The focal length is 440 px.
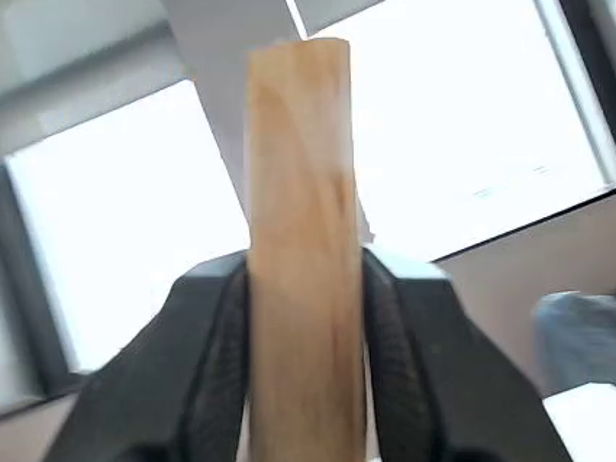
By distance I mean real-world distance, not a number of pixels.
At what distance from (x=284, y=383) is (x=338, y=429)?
13mm

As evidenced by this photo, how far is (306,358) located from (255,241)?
25 mm

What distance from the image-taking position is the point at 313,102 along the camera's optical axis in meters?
0.090

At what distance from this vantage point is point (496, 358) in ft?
0.215

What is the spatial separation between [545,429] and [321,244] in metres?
0.047

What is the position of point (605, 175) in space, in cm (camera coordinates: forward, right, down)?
(194.7, 128.4, -23.6)

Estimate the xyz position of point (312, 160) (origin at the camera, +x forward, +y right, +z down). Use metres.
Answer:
(0.089, 0.001, -0.014)

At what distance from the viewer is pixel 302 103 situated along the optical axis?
9.0 centimetres

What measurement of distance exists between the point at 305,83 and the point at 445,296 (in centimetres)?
5.0

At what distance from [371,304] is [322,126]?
0.121 ft

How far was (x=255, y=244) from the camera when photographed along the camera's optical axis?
89 mm

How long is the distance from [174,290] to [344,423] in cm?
4.1

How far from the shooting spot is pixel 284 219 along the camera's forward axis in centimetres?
8.8

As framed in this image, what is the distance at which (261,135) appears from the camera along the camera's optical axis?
9.1cm

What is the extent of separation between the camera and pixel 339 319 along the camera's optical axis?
0.279 feet

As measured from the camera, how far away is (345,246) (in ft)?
0.284

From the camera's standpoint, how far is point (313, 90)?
0.296ft

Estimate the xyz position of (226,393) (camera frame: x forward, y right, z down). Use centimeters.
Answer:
(7.3, -1.4, 2.7)
